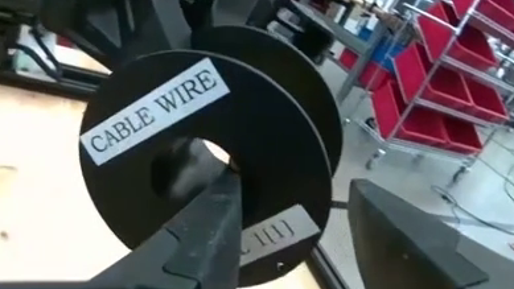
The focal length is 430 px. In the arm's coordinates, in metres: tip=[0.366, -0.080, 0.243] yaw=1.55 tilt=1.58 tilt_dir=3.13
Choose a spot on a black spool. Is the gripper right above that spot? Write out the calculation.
Black spool: at (210, 157)
Where the gripper would land: (299, 193)
Offset right in the picture ≈ -0.023 m
Offset up in the picture ≈ 0.018 m
Picture right, in the arm's axes = (cos(yaw), sin(yaw)) = (cos(1.55), sin(1.55)) = (0.021, 1.000)
Picture up, in the arm's axes = (-sin(yaw), cos(yaw)) = (-1.000, 0.021)
Move = offset right × picture right + offset up × picture up = -0.023 × (0.021, 1.000) + 0.018 × (-1.000, 0.021) = (-0.018, -0.023) m
New position = tip + move = (0.366, -0.080) + (-0.018, -0.023) = (0.348, -0.103) m
Distance to move = √((-0.018)² + (-0.023)²) = 0.029 m
Lined up (within 0.02 m)? 0.029 ≥ 0.02, so no
